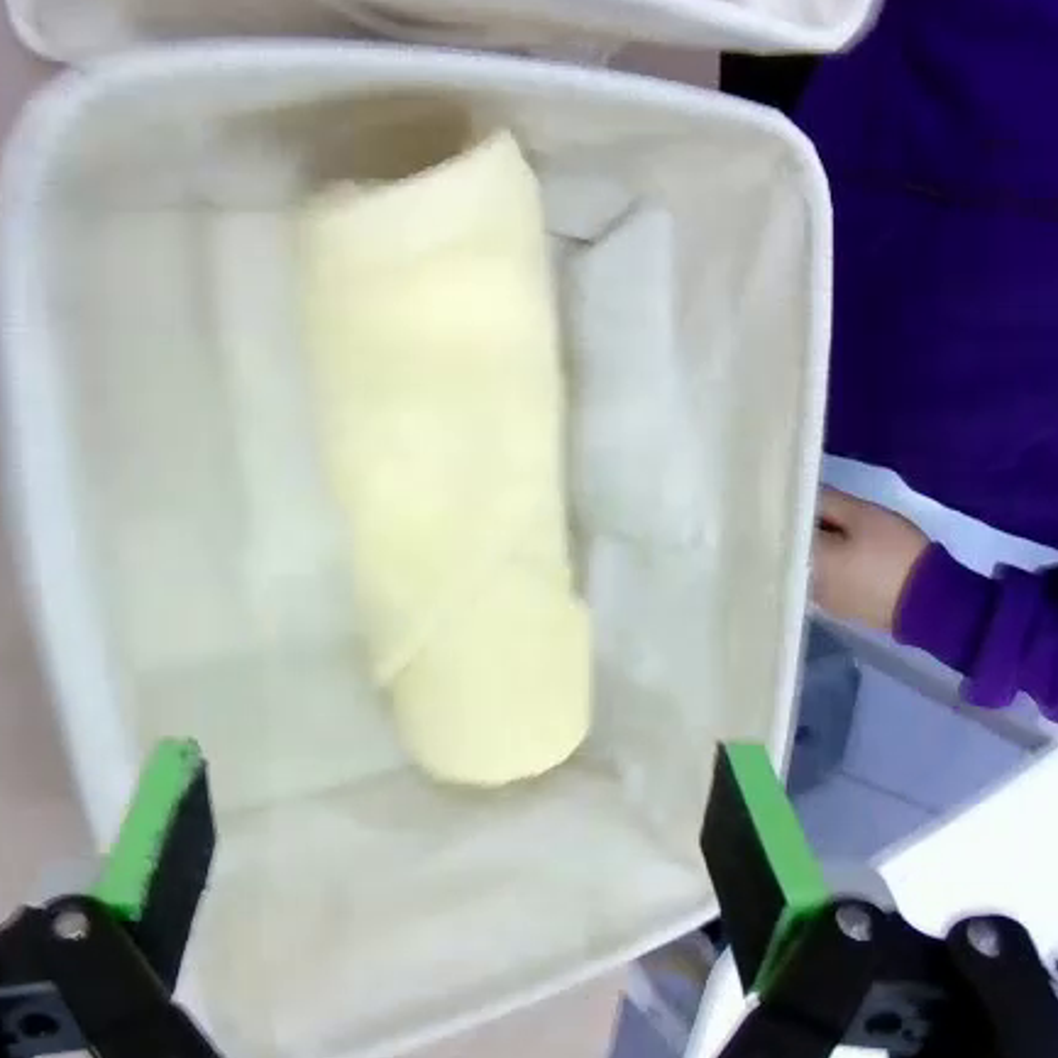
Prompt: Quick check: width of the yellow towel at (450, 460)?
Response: 0.077 metres

